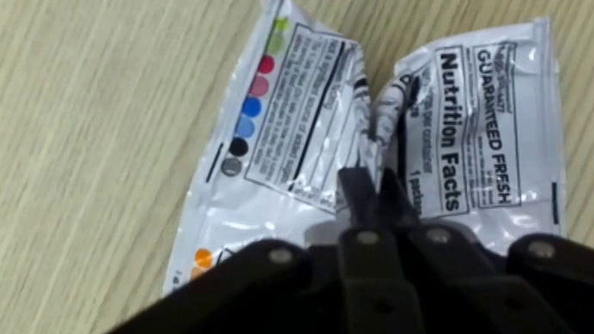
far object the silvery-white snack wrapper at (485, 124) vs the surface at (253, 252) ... silvery-white snack wrapper at (485, 124)
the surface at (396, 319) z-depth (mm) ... 95
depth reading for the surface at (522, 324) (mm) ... 95
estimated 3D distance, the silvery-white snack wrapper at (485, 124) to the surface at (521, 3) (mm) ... 51
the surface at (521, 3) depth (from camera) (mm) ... 208
